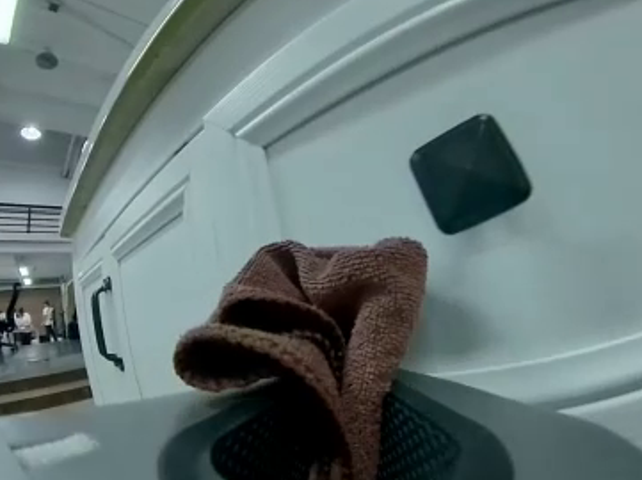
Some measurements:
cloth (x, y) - column 310, row 377
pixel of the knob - column 468, row 175
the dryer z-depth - not in the image
